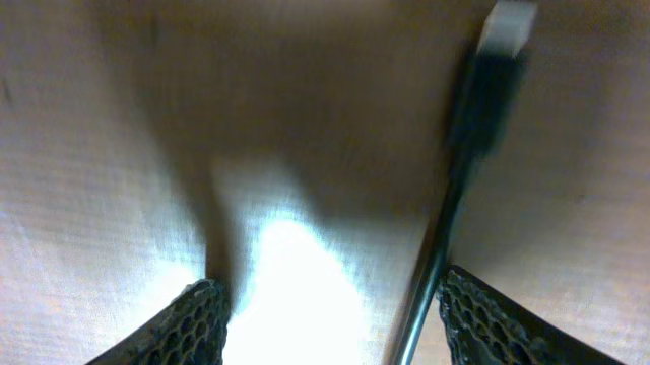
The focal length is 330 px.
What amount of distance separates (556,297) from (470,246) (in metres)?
0.03

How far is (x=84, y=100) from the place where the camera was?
7.5 cm

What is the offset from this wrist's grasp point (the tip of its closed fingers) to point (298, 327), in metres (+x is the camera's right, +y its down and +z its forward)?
(-0.007, 0.010, 0.006)

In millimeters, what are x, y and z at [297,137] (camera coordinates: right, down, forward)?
(-6, -10, 79)

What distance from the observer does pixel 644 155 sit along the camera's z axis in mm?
80

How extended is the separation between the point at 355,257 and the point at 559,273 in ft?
0.19

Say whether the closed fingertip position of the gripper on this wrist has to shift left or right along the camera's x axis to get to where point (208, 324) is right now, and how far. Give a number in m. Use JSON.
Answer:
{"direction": "left", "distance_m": 0.029}

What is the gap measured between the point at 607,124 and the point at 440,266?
5.3 cm

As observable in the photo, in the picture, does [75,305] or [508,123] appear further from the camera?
[75,305]

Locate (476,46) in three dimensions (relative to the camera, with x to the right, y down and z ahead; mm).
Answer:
(34, -29, 71)

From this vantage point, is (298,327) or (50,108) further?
(298,327)

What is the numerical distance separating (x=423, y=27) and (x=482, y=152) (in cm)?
3.3

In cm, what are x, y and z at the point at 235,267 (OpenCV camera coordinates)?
(-2.4, 2.4, 9.3)

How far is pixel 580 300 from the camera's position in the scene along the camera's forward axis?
0.10 metres

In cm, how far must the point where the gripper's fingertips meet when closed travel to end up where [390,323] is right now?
2.4

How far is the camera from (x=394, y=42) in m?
0.07

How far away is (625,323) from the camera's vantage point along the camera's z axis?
0.10 meters

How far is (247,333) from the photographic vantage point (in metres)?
0.10

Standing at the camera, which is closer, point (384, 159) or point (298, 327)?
point (384, 159)

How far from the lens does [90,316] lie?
0.326 ft

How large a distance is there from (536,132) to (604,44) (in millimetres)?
22

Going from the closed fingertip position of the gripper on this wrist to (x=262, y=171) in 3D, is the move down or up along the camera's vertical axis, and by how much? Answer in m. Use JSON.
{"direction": "up", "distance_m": 0.037}

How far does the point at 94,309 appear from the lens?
0.10 m

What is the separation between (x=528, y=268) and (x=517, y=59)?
0.189 ft

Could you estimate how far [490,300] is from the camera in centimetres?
7.1
